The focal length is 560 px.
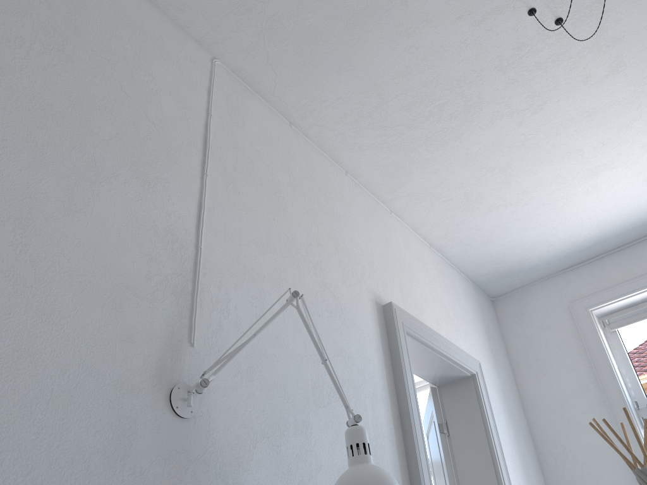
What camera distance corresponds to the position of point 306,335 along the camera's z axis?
205cm

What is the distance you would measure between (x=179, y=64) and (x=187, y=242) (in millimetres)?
804

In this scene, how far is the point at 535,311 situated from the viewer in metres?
3.95

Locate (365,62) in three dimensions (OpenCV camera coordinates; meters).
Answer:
(0.18, -0.81, 2.46)

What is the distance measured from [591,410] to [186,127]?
2943 mm

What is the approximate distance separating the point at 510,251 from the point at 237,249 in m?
2.34

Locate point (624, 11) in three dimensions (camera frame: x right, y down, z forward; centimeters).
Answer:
(126, -99, 235)

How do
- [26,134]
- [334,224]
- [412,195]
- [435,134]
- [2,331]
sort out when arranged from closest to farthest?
[2,331] < [26,134] < [334,224] < [435,134] < [412,195]

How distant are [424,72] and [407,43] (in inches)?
7.1

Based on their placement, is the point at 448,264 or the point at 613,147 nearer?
the point at 613,147

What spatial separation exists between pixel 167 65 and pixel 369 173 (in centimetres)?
129

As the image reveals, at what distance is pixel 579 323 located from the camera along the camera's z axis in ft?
12.1

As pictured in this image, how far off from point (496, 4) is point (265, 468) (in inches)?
77.4

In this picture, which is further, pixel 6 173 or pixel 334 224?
pixel 334 224

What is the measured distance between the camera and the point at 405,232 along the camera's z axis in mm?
3338

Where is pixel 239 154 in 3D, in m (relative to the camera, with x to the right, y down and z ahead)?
(-0.33, -0.37, 2.22)

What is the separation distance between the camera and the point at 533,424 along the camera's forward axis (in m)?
3.62

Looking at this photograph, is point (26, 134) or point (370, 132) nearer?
point (26, 134)

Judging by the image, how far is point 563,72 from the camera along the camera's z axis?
2579mm

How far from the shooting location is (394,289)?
2860mm

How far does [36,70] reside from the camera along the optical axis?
5.10 ft

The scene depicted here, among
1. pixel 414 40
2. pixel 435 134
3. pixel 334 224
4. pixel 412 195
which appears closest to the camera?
pixel 414 40

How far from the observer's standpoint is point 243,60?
2413mm
